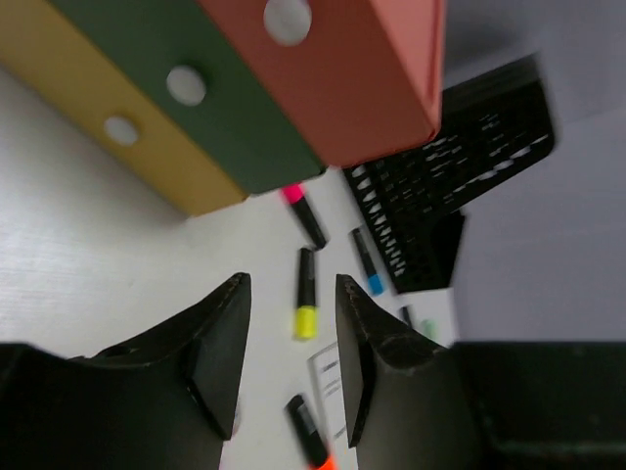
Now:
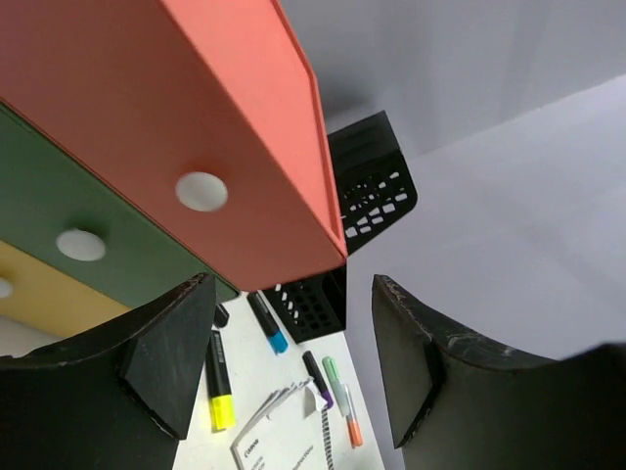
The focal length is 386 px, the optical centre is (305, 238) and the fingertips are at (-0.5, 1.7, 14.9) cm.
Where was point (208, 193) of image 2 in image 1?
[294, 20]
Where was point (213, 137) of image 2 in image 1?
out of view
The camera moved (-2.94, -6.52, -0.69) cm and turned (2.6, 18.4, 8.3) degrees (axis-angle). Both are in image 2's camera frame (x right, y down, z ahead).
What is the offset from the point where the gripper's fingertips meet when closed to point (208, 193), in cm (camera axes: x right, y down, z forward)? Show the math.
In image 1: (294, 20)
Lens distortion: small
With the camera's turn undone = (294, 20) rotated by (-2.6, -18.4, -8.3) degrees = (134, 40)
Shift in y = 40 - 193 = -153 px
Pixels from centre = 40 - 238 = -198 px
Depth = (focal length * move down - pixels from centre * move ahead) / shift = (386 * (-6.52) - (-198) * (-0.69)) / (-153) = (-2516.72 - 136.62) / (-153) = -2653.34 / (-153) = 17.3 cm
Right of the camera = (x - centre x) * depth / focal length = (208 - 305) * 17.3 / 386 = -4.3 cm
Down from the camera = (y - centre y) * depth / focal length = (193 - 238) * 17.3 / 386 = -2.0 cm
Offset = (right, down, depth) - fingertips = (-4.3, -2.0, 17.3) - (-0.5, 1.7, 14.9) = (-3.8, -3.7, 2.4) cm
Is that point where the fingertips would close? no
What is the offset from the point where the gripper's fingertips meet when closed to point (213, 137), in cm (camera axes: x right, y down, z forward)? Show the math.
In image 1: out of view, so can't triangulate
Depth by eye: about 15.1 cm
Right of the camera = (x - centre x) * depth / focal length = (213 - 305) * 15.1 / 386 = -3.6 cm
Down from the camera = (y - centre y) * depth / focal length = (137 - 238) * 15.1 / 386 = -4.0 cm
Offset = (right, down, depth) - fingertips = (-3.6, -4.0, 15.1) - (-0.5, 1.7, 14.9) = (-3.1, -5.7, 0.2) cm
Is that point where the fingertips would close? no
